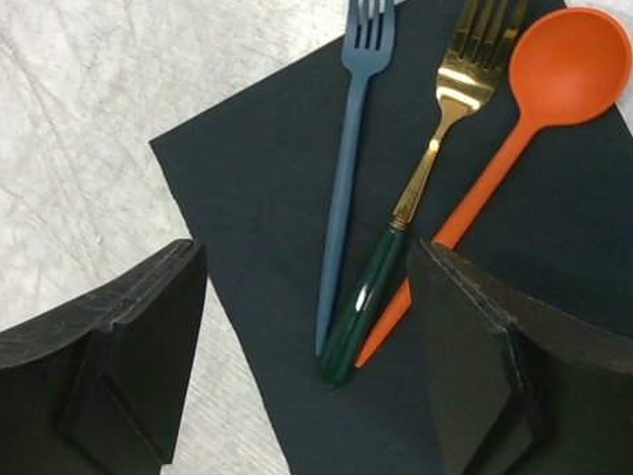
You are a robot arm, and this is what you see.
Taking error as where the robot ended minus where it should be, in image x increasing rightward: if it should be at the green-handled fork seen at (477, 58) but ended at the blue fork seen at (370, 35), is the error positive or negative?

Negative

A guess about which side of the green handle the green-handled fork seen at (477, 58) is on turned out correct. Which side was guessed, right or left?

Right

